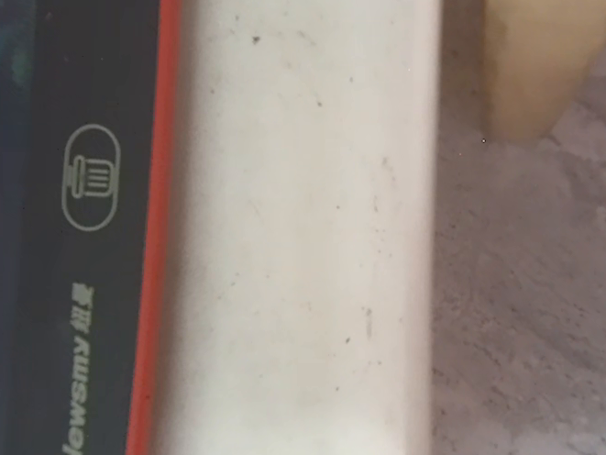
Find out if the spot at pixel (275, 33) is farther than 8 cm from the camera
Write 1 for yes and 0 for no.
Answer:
1
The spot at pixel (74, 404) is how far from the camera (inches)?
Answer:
~5.2 in
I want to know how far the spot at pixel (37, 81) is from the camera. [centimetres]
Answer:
~13.7 cm
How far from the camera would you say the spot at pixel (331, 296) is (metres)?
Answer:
~0.134 m
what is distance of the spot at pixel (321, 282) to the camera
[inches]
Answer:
~5.3 in
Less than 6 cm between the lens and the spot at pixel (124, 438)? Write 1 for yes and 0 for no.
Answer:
0
